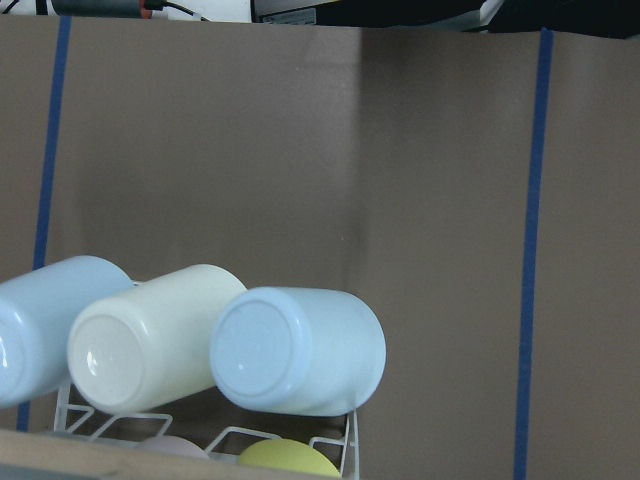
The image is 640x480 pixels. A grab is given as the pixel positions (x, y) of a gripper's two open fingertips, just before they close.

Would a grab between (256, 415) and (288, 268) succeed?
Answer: Yes

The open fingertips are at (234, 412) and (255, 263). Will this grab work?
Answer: Yes

